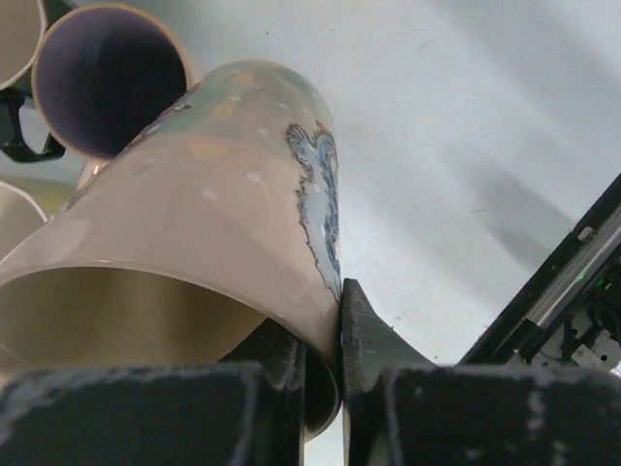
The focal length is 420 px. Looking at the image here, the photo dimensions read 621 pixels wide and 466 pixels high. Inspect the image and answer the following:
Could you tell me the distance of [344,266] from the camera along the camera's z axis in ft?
1.193

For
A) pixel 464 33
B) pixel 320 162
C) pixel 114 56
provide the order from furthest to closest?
pixel 464 33, pixel 114 56, pixel 320 162

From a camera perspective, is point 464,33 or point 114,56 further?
point 464,33

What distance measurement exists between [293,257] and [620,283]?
1.182 ft

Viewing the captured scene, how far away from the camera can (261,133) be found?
12.8cm

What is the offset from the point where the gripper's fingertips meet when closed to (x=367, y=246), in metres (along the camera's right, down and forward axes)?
(0.042, -0.007, 0.212)

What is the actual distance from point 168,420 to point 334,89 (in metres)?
0.342

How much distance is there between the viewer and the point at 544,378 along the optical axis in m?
0.032

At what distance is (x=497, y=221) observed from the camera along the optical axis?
36.0cm

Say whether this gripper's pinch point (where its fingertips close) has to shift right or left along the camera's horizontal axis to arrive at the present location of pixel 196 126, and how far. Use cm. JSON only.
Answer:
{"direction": "left", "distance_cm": 4.1}

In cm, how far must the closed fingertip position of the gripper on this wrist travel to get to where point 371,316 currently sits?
4.8

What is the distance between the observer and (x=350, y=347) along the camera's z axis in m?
0.084

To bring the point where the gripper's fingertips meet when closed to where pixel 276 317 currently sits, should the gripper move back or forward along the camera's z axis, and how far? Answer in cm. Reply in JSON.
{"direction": "back", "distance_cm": 5.9}

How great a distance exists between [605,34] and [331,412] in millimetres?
406

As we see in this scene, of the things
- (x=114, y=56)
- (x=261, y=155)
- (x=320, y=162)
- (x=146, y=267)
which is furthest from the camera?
(x=114, y=56)

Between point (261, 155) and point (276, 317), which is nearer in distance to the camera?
point (276, 317)

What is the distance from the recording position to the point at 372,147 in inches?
13.83

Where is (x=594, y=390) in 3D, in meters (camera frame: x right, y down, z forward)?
(0.022, 0.012, 0.031)

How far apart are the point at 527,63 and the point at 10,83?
1.216ft

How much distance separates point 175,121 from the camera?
0.424 ft

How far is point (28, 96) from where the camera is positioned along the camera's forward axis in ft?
0.845

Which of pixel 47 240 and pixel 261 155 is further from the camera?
pixel 261 155

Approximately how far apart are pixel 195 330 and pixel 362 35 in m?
0.283

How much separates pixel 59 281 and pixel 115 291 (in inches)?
0.91

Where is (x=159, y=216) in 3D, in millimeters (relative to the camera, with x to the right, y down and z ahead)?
(-33, -4, 93)

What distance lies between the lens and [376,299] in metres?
0.368

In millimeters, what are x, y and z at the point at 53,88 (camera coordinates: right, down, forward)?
(-143, -80, 240)
